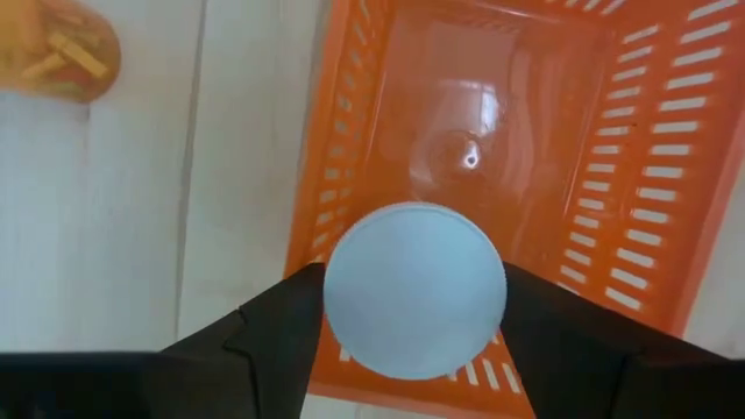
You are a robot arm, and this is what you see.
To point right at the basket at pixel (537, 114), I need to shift six centimetres right and four centimetres up.
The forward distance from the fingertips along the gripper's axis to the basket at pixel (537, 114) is six centimetres.
